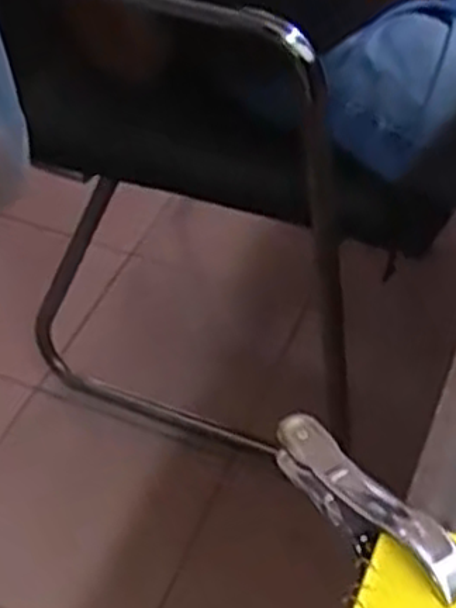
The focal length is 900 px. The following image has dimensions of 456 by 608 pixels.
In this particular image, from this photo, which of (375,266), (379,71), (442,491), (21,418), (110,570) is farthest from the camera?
(21,418)

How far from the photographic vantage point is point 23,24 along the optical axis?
86.6cm

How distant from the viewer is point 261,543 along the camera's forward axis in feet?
3.722

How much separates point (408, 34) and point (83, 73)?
0.322m

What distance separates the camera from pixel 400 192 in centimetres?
89.7

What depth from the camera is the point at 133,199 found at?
1451 millimetres

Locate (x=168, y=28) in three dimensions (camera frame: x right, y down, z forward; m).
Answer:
(-0.057, -0.257, 0.856)

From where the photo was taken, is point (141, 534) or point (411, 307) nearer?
point (411, 307)

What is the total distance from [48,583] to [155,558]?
139mm

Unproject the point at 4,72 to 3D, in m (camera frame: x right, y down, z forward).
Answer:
(-0.229, -0.236, 0.929)

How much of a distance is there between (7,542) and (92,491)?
0.127 metres

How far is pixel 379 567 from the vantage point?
0.367 metres

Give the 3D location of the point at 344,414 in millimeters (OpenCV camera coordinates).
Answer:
(140, 134, 1090)

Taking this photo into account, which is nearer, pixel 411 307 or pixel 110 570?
pixel 411 307

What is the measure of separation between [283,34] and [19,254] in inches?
22.04

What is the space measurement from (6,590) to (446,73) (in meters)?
0.797

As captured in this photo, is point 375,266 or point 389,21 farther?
point 375,266

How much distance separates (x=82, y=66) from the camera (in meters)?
0.915

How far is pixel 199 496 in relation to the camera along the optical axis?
119.8 cm

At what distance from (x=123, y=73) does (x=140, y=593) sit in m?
0.625

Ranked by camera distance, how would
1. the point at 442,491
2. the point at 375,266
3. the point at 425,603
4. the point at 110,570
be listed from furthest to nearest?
the point at 110,570 > the point at 375,266 > the point at 442,491 > the point at 425,603

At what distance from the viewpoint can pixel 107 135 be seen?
985 mm

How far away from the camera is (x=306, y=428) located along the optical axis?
430 mm
